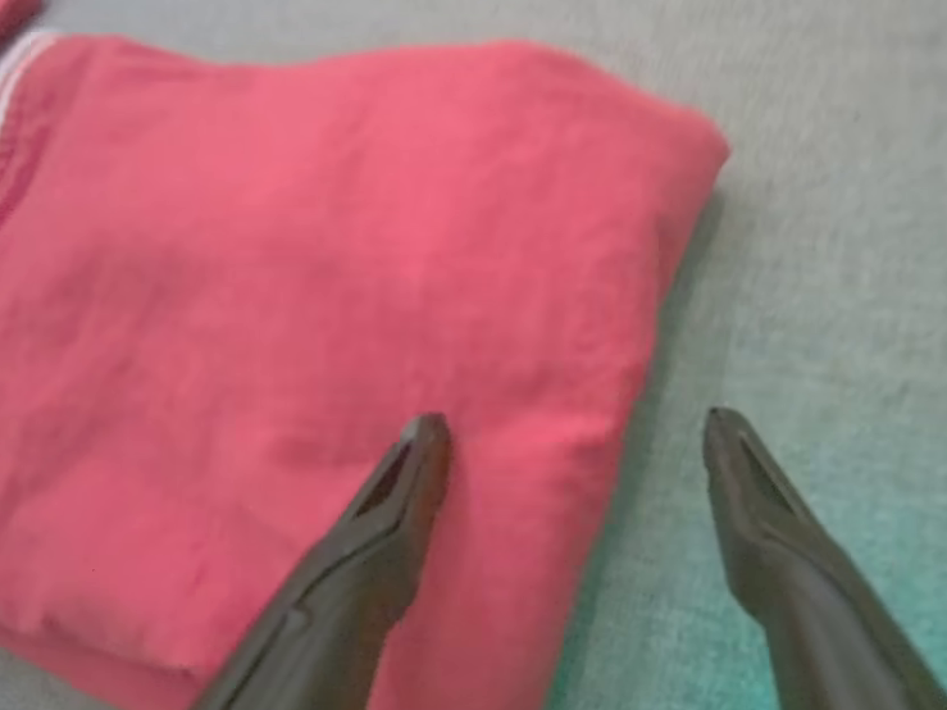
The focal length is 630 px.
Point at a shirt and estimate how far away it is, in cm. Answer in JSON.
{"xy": [256, 291], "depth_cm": 11.2}
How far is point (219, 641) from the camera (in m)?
0.103
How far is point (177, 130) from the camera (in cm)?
13.5
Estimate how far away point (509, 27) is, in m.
0.204
